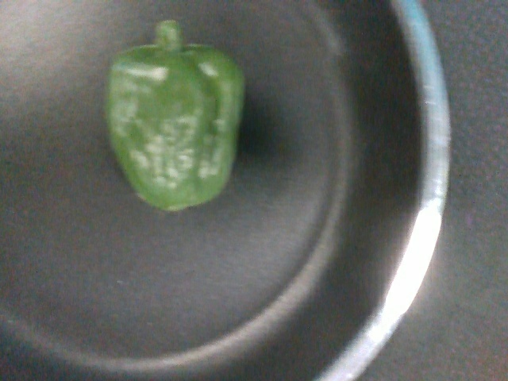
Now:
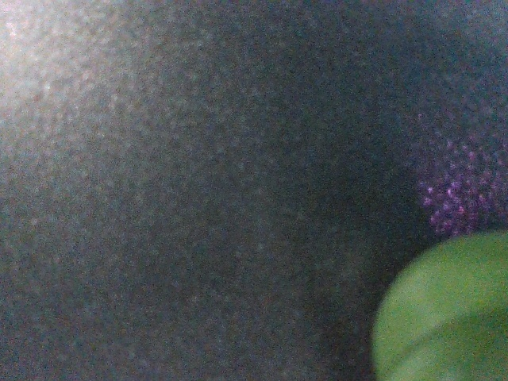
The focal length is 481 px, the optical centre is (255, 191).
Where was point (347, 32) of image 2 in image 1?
out of view
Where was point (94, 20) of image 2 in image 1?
out of view
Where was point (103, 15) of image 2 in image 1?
out of view
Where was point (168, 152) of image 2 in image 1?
[92, 33]
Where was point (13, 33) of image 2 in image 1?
out of view
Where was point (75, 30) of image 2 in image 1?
out of view
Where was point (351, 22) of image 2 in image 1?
out of view
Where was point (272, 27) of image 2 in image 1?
out of view
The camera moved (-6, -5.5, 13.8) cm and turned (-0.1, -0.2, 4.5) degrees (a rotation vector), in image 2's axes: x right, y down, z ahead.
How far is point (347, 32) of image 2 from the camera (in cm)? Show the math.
In image 1: out of view, so can't triangulate
Depth by eye ≈ 6.4 cm
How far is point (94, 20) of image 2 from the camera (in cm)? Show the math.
In image 1: out of view, so can't triangulate
Depth by eye ≈ 6.5 cm
